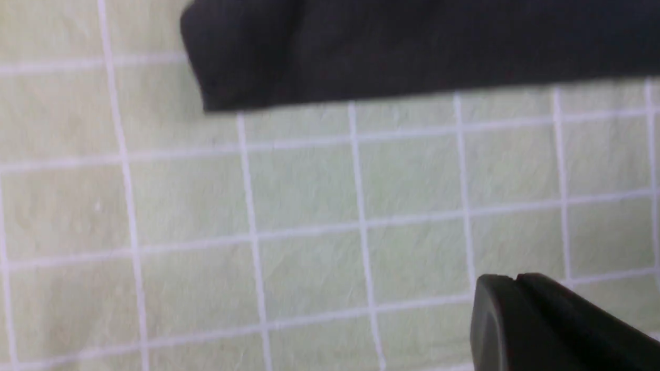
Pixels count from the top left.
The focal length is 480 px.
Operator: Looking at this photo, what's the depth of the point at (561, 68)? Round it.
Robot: Estimated at 21 centimetres.
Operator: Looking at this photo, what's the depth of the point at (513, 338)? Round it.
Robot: Estimated at 9 centimetres.
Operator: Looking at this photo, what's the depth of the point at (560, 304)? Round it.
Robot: Estimated at 10 centimetres.
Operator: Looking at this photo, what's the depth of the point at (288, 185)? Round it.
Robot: Estimated at 20 centimetres.
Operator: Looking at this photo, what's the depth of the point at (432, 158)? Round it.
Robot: Estimated at 21 centimetres.
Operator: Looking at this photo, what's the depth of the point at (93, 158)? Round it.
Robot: Estimated at 19 centimetres.
